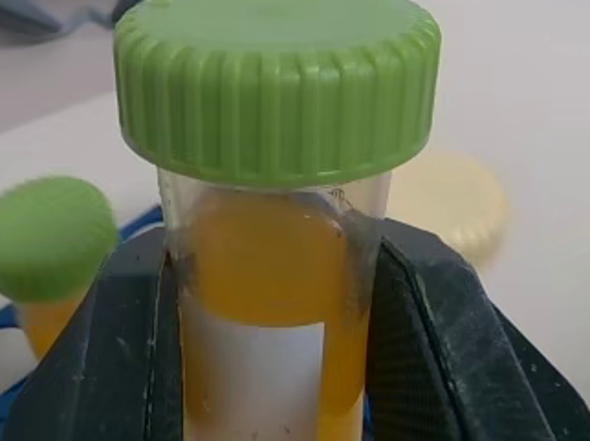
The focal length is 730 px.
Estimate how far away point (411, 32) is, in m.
0.070
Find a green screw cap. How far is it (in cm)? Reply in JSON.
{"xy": [46, 235], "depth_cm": 18.0}
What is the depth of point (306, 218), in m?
0.074
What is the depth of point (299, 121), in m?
0.065
